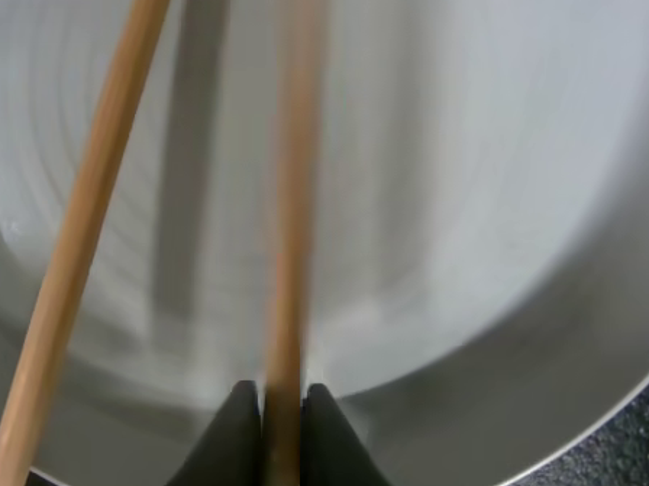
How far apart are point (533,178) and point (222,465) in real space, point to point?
The segment joining point (533,178) and point (222,465) has a length of 8.5 centimetres.
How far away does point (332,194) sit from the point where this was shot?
The camera sees point (332,194) at a depth of 10.8 centimetres.
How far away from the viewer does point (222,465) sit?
The camera sees point (222,465) at a depth of 6.1 centimetres.
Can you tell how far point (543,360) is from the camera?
The range from the camera to point (543,360) is 10.2 centimetres.
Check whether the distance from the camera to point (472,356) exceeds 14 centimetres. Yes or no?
no
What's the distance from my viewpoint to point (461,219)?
Relative to the camera, point (461,219) sits at a depth of 10.8 centimetres.
